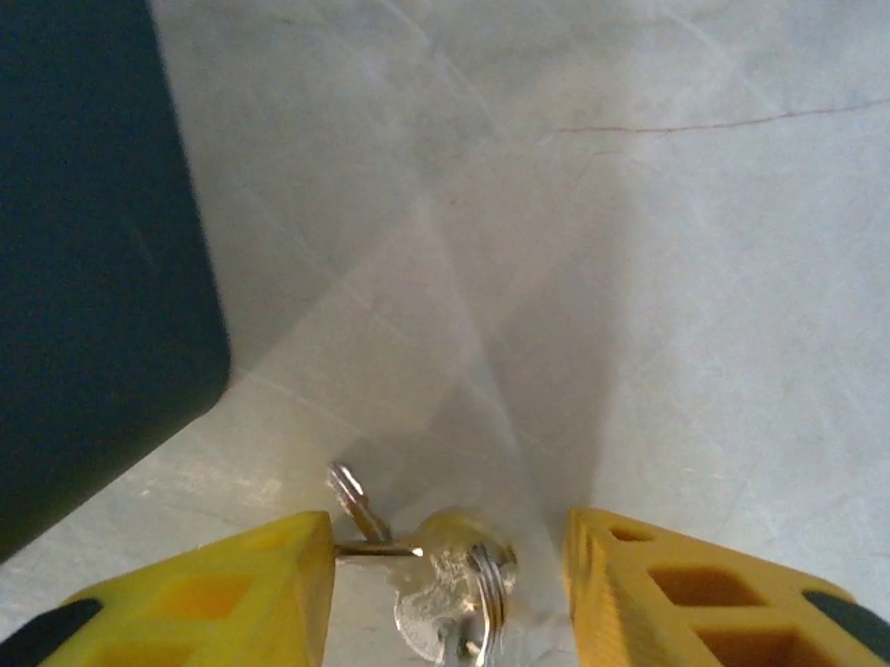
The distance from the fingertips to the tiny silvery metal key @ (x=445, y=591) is 0.01 m.
